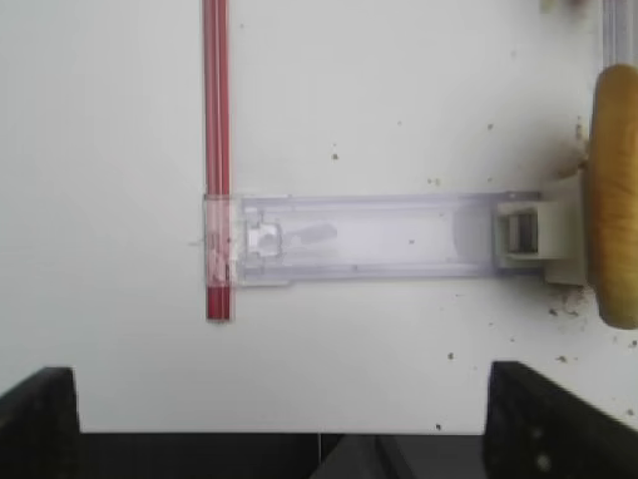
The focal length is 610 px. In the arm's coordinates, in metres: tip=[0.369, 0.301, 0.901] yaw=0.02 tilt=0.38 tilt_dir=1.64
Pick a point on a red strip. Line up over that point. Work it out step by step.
Red strip: at (222, 291)
Spot straight below the gripper: (284, 331)
Error right in the picture: about -0.027 m
Error up in the picture: about 0.018 m
Picture right, in the arm's axes = (cos(yaw), sin(yaw)) = (cos(0.02), sin(0.02)) = (1.000, 0.020)
Picture up, in the arm's axes = (-sin(yaw), cos(yaw)) = (-0.020, 1.000)
Move = error right * picture right + error up * picture up = -0.027 * (1.000, 0.020) + 0.018 * (-0.020, 1.000) = (-0.027, 0.017) m
Goal = tip + move = (0.369, 0.301) + (-0.027, 0.017) = (0.342, 0.318) m
Length of the move = sqrt((-0.027)^2 + 0.017^2) = 0.032 m
Lined up already (within 0.02 m)? 0.032 >= 0.02, so no
